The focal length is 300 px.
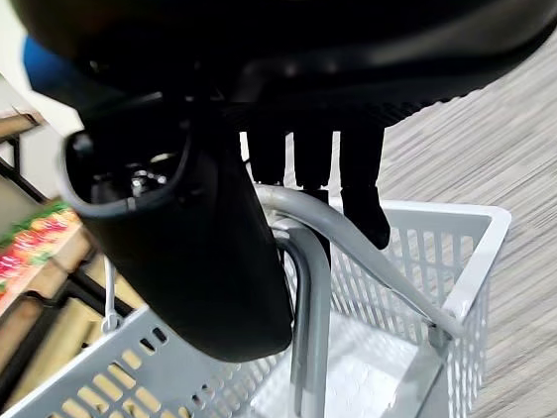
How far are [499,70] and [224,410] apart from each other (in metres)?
0.354

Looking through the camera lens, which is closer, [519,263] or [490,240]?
[490,240]

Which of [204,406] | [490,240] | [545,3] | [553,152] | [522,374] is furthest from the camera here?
[553,152]

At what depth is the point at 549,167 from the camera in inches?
34.90

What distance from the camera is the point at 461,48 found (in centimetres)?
5.2

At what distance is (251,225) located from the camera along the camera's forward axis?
6.6 centimetres

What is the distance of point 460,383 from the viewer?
187 millimetres

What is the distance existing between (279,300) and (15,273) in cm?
97.1

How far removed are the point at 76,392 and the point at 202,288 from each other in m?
0.271

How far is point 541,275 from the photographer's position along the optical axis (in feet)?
2.222

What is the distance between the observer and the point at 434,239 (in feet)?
0.850

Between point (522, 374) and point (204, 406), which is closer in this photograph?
point (204, 406)

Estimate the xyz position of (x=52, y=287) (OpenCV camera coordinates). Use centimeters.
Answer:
(-55.6, 19.5, 74.6)

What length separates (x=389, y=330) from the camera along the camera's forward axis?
308 millimetres

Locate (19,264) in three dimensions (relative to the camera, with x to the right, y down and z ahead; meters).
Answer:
(-0.674, 0.147, 0.793)

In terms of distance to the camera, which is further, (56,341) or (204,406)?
(56,341)

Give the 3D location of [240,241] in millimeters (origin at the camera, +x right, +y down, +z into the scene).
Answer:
(-8, 7, 63)

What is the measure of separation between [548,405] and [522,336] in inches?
5.58

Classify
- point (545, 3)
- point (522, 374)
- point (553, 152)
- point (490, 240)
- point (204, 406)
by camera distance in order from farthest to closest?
point (553, 152), point (522, 374), point (204, 406), point (490, 240), point (545, 3)

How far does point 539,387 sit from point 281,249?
28.91 inches

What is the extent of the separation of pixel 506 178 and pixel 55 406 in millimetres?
1209

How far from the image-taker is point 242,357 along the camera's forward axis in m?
0.080

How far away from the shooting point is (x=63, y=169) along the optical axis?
0.064 meters
